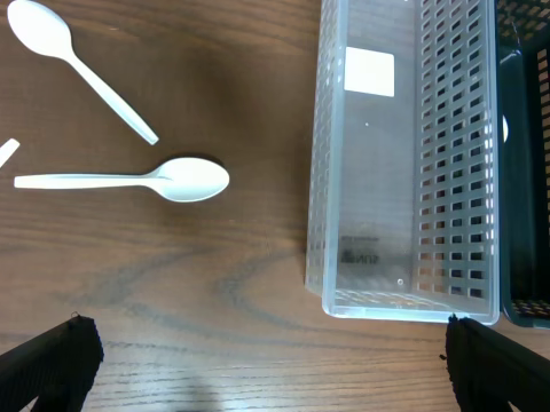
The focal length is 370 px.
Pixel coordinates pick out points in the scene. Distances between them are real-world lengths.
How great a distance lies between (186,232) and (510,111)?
13.83 inches

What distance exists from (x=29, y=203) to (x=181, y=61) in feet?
0.567

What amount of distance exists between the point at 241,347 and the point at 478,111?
267 mm

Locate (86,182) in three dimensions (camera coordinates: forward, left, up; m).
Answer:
(0.298, 0.153, 0.019)

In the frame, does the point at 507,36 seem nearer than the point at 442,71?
No

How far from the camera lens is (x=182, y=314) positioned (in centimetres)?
30.0

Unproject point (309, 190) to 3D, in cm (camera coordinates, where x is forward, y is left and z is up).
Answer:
(33.7, -3.1, 1.4)

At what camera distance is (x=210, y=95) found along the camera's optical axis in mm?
330

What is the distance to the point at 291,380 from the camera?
0.311 metres

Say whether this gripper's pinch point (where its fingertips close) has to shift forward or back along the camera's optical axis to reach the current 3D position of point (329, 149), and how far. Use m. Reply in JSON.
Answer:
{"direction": "forward", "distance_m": 0.177}

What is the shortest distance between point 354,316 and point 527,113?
315 millimetres

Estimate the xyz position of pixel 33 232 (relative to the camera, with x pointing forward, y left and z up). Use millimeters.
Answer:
(285, 188, -21)

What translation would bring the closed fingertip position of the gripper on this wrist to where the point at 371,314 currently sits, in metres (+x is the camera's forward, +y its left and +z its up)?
(0.140, -0.064, -0.034)

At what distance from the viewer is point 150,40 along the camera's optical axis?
0.325 meters

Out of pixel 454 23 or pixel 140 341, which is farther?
pixel 454 23

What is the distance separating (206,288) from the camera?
1.006ft

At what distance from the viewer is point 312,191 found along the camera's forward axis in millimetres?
329

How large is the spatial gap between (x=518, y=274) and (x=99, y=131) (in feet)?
1.335

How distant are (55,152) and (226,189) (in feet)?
0.461

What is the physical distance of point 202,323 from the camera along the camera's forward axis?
0.992 feet

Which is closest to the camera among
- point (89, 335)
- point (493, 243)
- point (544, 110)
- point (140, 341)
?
point (89, 335)

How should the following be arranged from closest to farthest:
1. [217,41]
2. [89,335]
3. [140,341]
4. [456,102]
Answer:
1. [89,335]
2. [140,341]
3. [456,102]
4. [217,41]

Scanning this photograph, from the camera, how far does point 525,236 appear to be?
1.215 feet

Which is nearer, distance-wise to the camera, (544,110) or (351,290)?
(351,290)

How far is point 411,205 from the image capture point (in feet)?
1.166

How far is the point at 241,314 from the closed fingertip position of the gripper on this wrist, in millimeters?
223

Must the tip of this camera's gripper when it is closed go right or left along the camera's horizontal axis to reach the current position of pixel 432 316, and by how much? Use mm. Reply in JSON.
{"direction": "right", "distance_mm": 106}
